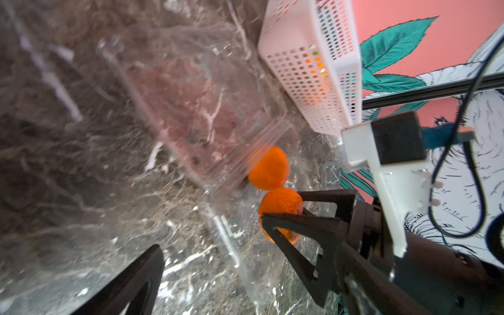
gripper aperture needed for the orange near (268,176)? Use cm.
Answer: Around 5.2 centimeters across.
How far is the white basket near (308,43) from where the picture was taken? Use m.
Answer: Roughly 0.225 meters.
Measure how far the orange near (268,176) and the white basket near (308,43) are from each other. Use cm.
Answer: Somewhere around 16.6 centimeters.
